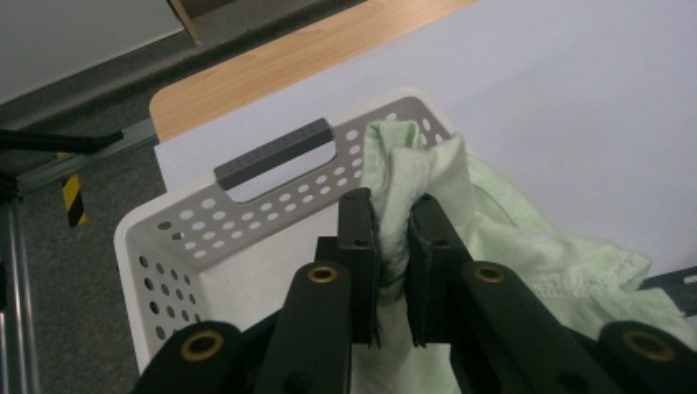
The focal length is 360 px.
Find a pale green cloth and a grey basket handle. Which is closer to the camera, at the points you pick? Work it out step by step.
Pale green cloth: pixel (582, 274), depth ≈ 9.7 cm
Grey basket handle: pixel (291, 145), depth ≈ 22.3 cm
Compare the depths: 9.7 < 22.3
Closer to the camera: pale green cloth
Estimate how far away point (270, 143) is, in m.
0.23
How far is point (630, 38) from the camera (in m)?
0.34
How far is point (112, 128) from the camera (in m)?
1.15
